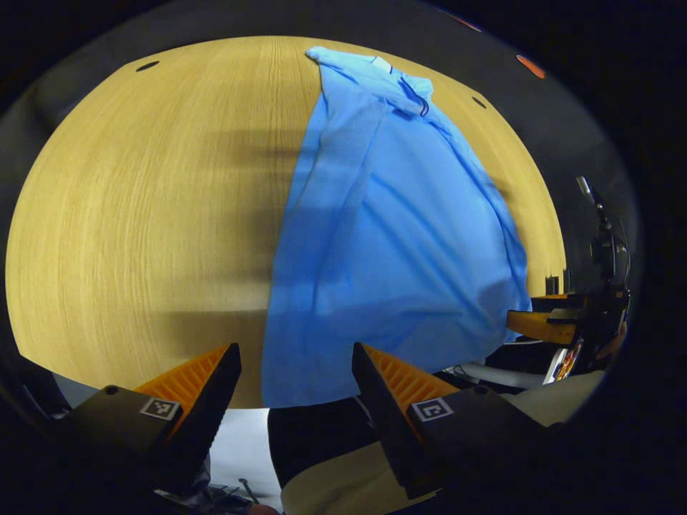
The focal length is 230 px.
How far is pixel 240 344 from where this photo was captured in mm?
165

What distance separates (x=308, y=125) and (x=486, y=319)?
335 millimetres

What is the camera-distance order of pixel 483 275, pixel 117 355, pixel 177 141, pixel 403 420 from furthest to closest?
pixel 483 275, pixel 177 141, pixel 117 355, pixel 403 420

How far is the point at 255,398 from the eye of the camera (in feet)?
0.532

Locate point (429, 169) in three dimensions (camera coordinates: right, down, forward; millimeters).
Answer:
(111, -121, 251)

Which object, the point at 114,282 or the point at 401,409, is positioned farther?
the point at 114,282

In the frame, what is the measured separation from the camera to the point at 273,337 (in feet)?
0.567

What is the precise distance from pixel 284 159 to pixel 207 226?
0.344 ft

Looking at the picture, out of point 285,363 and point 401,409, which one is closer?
point 401,409

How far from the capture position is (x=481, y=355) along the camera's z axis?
0.235 meters

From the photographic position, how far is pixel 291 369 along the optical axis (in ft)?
0.569

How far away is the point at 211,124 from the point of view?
0.598 ft

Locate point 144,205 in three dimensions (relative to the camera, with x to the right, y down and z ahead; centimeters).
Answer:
(-18.3, -5.9, 14.9)

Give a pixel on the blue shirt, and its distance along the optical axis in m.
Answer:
(391, 236), 0.218 m

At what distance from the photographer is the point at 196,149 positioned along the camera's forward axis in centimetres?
17.3

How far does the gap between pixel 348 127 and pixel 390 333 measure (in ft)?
0.825

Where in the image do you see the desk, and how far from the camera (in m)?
(140, 214), 0.147 m

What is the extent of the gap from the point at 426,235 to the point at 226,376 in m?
0.225

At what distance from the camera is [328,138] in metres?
0.213
